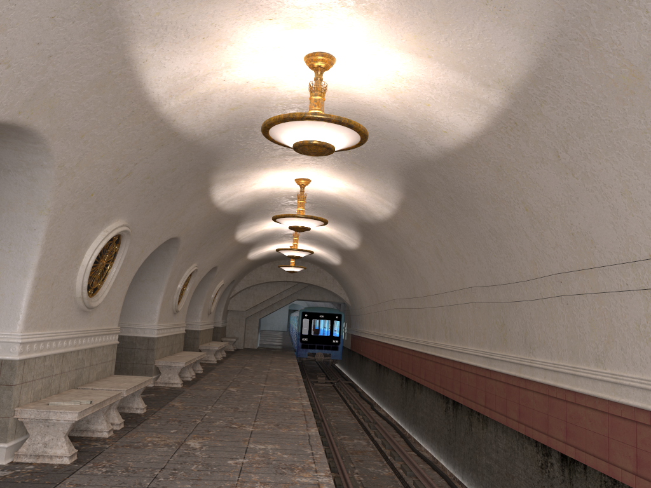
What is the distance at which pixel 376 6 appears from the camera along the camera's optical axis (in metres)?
4.42

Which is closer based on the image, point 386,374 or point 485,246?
point 485,246

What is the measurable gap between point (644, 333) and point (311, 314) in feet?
73.5

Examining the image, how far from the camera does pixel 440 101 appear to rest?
5.61 m

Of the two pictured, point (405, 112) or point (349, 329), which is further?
point (349, 329)

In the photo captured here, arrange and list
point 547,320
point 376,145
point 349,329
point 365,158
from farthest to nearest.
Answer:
point 349,329, point 365,158, point 376,145, point 547,320

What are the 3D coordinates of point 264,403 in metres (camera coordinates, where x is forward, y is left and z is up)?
(9.97, 1.09, -2.83)

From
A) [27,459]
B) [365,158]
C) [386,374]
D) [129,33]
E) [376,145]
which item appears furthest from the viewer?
[386,374]

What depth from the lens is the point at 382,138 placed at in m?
7.19

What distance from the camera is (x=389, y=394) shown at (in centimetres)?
1603

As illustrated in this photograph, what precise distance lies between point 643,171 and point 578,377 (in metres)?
2.46

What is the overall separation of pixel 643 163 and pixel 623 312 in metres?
1.48

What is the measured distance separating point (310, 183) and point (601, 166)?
6.37 metres

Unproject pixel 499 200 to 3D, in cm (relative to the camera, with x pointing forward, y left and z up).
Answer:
(648, -200, 50)

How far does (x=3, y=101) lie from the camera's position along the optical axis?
12.6 feet

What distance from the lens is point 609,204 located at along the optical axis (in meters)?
4.70

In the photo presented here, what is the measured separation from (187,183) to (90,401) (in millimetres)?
3396

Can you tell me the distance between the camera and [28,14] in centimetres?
340

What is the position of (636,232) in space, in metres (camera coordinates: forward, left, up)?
(4.53, -2.50, 0.09)

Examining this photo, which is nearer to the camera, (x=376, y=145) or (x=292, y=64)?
(x=292, y=64)

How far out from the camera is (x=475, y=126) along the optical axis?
5656 millimetres

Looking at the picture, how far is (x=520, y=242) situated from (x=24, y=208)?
5262mm

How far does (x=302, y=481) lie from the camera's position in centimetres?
539
